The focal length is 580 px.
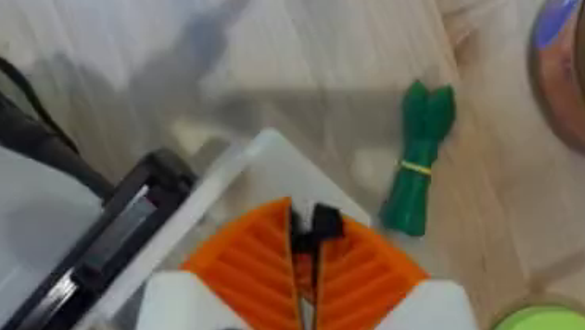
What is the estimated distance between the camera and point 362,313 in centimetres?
14.9

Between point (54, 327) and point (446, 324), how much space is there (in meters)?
0.129

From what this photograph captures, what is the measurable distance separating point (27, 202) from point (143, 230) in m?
0.038

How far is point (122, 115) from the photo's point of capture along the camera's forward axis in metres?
0.379

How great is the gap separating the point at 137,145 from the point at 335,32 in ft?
0.485

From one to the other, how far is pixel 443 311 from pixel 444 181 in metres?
0.251

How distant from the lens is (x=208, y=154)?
1.255 ft

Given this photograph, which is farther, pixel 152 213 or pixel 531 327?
pixel 531 327

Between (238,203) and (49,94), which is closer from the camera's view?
(238,203)

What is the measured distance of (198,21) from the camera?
375mm

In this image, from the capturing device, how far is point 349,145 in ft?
1.260

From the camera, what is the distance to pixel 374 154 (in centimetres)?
38.5

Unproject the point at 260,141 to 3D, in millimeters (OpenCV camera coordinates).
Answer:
(-11, -8, 206)

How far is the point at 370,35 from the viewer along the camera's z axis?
0.377 m

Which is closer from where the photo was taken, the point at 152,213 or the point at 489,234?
the point at 152,213

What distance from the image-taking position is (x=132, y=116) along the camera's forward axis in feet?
1.246

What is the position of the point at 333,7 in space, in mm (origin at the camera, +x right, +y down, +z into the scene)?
(26, -101, 376)

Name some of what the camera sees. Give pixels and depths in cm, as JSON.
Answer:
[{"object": "white plate", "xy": [259, 170], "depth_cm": 20.5}, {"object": "bucket", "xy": [563, 61], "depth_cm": 32.0}, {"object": "dark green vegetable", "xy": [420, 156], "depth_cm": 36.2}]
